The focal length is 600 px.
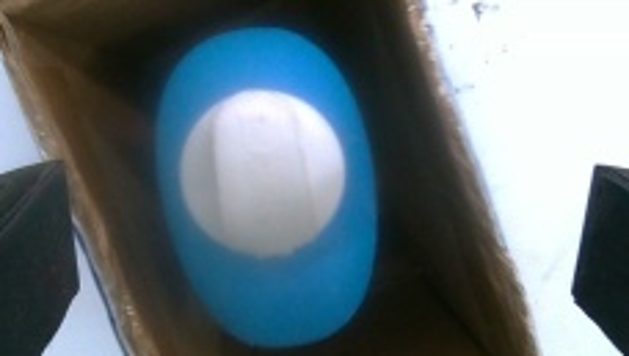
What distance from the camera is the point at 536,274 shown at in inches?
12.81

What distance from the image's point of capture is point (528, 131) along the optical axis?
318 millimetres

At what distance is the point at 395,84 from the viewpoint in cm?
18.0

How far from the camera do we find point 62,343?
1.031ft

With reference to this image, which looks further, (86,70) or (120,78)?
(120,78)

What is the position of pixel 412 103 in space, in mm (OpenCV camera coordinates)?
(27, -21, 171)

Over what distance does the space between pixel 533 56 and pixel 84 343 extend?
0.919ft

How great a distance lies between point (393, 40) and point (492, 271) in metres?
0.07

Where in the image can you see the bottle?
(266,191)

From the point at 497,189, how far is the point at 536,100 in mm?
50

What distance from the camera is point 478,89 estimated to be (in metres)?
0.32

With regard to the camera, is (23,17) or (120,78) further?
(120,78)

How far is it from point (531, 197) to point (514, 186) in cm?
1.0

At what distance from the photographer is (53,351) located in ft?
1.03

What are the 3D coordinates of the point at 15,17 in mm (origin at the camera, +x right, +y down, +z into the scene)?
(-74, -39, 140)

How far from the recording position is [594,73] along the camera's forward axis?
317 mm

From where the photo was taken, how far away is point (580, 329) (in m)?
0.33

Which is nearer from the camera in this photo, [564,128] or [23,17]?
[23,17]
